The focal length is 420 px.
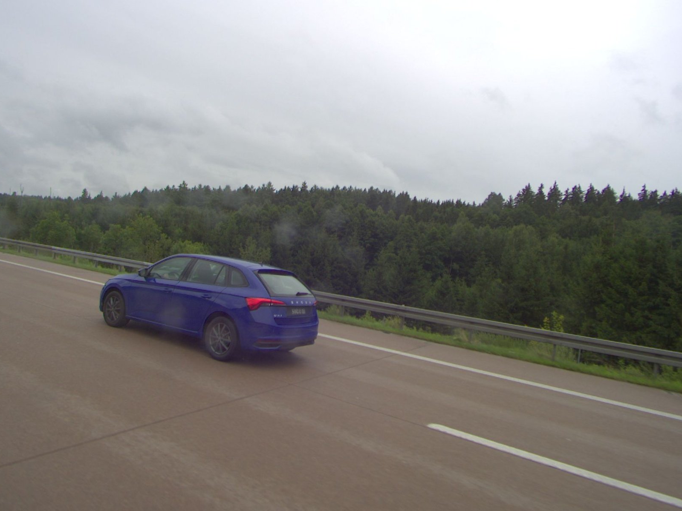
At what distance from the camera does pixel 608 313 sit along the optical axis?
3835 centimetres

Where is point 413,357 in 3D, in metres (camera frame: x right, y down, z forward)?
(1.45, 2.01, 8.61)

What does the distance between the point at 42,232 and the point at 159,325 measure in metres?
72.9

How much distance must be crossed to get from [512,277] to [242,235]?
3582 centimetres

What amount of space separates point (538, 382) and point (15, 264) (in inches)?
755

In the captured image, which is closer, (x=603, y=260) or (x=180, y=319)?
(x=180, y=319)

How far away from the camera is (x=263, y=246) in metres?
60.5

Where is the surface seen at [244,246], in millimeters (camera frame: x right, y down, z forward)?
(-14063, -1235, 60071)

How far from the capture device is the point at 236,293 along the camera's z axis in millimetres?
5964

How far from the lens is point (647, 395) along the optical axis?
26.7 ft

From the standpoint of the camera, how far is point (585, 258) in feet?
147

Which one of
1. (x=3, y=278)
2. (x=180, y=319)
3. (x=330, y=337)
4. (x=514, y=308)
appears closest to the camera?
(x=330, y=337)

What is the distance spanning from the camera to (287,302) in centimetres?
558

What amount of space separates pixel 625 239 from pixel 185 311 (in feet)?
151

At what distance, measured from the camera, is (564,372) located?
938 cm

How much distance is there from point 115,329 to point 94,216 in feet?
270

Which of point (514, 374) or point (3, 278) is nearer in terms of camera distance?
point (514, 374)

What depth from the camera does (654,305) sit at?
37.2 meters

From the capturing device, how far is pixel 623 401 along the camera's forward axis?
726cm

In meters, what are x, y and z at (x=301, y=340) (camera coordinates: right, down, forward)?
(-0.52, 1.07, 5.42)

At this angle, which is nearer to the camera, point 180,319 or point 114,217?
point 180,319

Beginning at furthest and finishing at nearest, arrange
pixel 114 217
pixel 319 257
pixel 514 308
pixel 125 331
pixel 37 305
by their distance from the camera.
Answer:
pixel 114 217 → pixel 319 257 → pixel 514 308 → pixel 37 305 → pixel 125 331

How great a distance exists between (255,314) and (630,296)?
136ft
